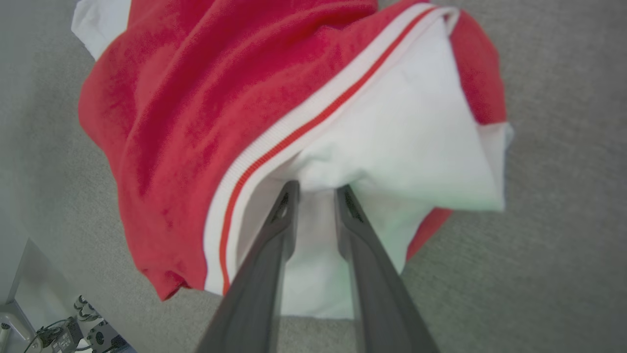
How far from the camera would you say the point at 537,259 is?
0.099 m

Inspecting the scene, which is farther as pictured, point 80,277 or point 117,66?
point 80,277

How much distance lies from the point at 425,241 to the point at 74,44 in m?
0.301

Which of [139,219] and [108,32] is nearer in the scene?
[139,219]

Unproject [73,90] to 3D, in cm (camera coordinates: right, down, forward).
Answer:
(-19.5, -6.8, 18.6)

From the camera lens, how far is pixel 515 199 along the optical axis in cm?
10.3

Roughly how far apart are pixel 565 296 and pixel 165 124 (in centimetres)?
19.8

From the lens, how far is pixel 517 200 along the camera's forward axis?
103 millimetres

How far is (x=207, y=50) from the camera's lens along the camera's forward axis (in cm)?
11.5

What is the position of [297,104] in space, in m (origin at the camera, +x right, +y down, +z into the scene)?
(-0.007, -0.031, 0.107)

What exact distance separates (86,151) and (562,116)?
296 mm

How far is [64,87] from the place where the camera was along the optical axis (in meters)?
0.190

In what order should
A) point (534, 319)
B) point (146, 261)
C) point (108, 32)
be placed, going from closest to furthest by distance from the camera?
point (534, 319) → point (146, 261) → point (108, 32)

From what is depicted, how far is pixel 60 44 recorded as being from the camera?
19.8 cm

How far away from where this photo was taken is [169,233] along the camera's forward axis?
0.117m

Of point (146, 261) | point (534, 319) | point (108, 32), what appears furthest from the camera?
point (108, 32)

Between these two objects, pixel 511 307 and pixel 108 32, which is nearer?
pixel 511 307

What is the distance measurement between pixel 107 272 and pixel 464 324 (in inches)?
9.29

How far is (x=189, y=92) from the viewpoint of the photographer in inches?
4.62

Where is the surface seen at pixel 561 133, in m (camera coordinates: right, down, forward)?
(0.110, -0.018, 0.101)

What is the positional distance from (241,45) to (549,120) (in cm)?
14.6

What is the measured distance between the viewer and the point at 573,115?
3.95 inches

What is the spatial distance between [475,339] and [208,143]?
0.151 metres
